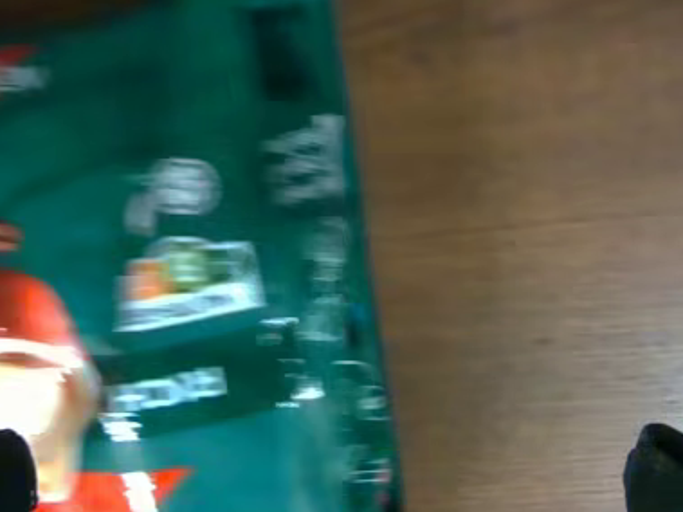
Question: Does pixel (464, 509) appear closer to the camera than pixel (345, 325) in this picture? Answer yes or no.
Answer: No

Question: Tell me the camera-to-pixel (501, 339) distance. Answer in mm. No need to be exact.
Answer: 206

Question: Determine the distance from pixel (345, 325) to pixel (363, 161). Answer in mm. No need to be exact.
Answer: 61

